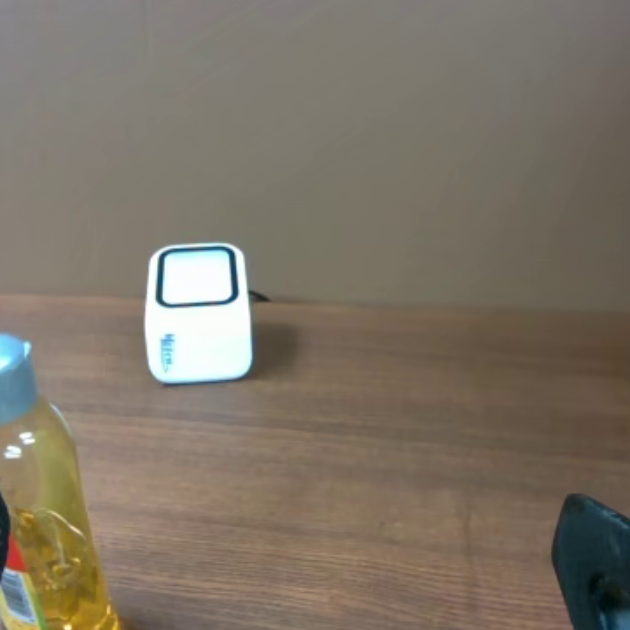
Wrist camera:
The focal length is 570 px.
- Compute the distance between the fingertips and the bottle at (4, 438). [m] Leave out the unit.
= 0.152
